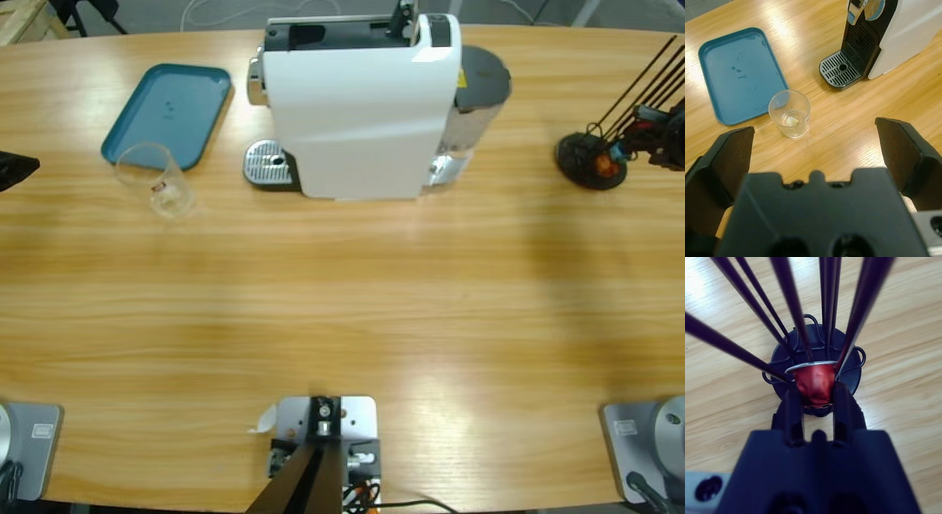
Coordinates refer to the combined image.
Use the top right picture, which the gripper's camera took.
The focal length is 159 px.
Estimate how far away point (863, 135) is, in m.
0.35
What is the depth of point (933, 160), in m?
0.07
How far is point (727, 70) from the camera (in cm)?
38.4
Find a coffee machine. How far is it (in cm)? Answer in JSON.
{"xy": [900, 32], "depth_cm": 26.0}
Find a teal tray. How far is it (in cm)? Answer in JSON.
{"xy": [740, 70], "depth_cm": 38.5}
